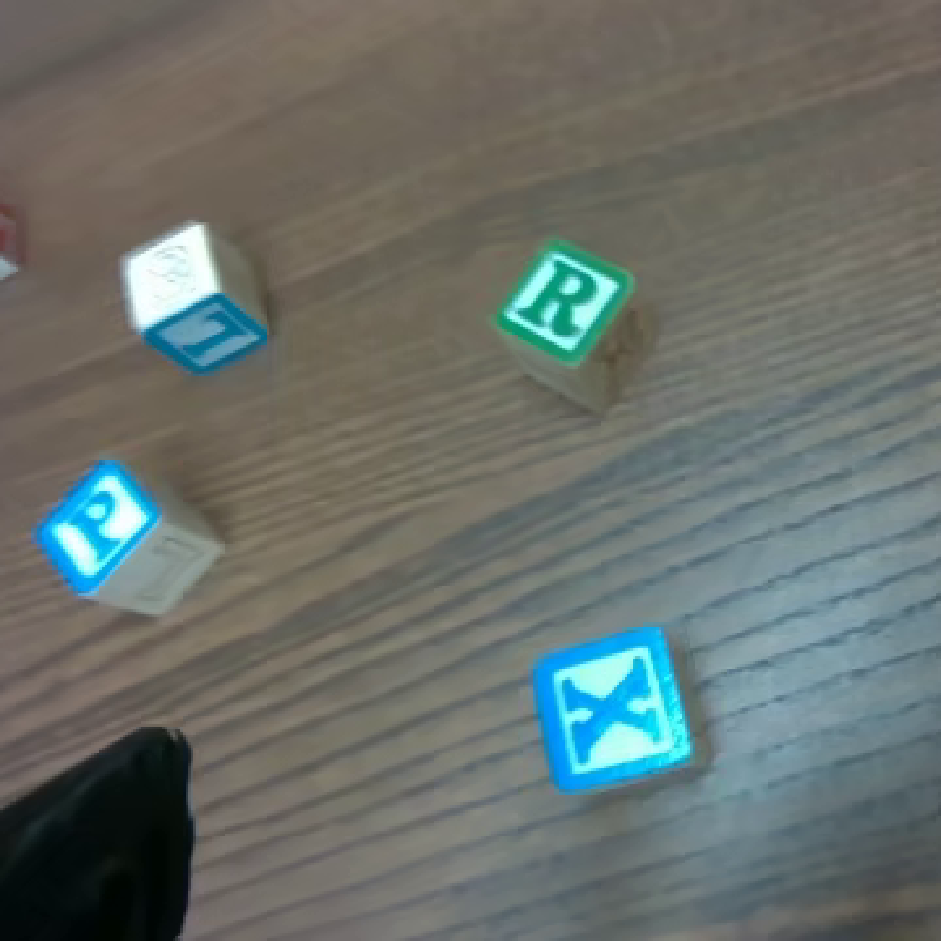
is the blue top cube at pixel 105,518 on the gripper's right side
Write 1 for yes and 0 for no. 0
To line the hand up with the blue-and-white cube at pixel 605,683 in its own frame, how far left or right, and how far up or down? Move 0.002 meters right and 0.049 meters down.
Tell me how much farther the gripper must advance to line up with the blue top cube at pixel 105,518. 0.133 meters ahead.
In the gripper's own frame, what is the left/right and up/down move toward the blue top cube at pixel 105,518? The gripper should go 0.135 meters left and 0.039 meters down.
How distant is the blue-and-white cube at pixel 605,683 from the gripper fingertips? I estimate 0.091 meters.
